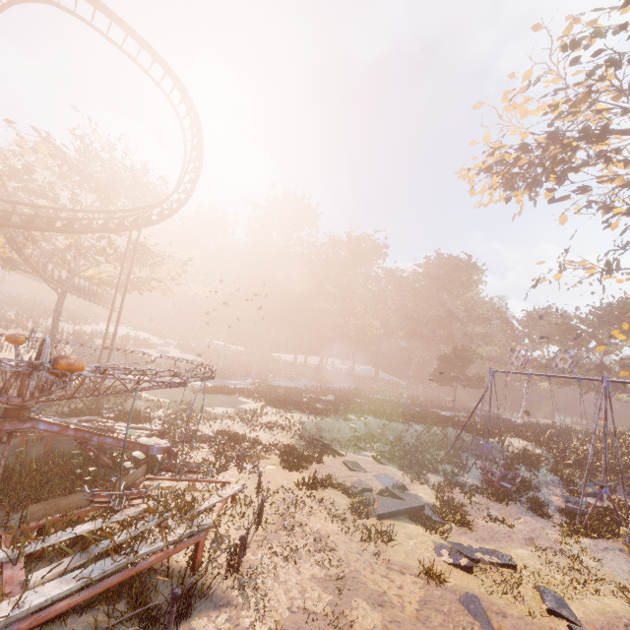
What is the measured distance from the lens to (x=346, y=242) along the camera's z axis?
75188mm

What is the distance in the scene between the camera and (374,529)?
10219 mm

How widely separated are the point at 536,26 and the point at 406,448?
86.3 ft

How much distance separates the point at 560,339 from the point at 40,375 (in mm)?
58885

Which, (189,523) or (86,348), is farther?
(86,348)

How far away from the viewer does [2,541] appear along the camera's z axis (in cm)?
576

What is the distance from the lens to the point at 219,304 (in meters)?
72.6

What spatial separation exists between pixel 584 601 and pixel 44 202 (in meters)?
94.3

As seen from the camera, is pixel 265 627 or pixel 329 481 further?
pixel 329 481

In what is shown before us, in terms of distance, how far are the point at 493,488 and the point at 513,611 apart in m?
10.7

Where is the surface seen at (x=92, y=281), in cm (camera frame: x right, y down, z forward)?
(-2252, -343, 3181)

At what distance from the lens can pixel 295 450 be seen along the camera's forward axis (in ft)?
53.5

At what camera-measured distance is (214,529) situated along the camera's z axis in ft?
27.3

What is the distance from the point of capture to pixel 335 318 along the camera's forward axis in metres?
67.8

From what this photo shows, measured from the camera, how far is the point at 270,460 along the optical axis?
47.2ft

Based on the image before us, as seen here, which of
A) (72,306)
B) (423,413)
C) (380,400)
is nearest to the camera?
(423,413)

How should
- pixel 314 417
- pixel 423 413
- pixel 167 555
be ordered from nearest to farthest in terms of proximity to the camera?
pixel 167 555 → pixel 314 417 → pixel 423 413

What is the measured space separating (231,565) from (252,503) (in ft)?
10.9

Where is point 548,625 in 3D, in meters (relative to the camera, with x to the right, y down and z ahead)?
(5.28, 7.01, 7.11)

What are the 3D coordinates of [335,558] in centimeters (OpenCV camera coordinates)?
(50, 604, 781)

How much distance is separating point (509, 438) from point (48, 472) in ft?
101

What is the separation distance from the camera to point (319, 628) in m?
5.58

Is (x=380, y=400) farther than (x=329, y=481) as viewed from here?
Yes
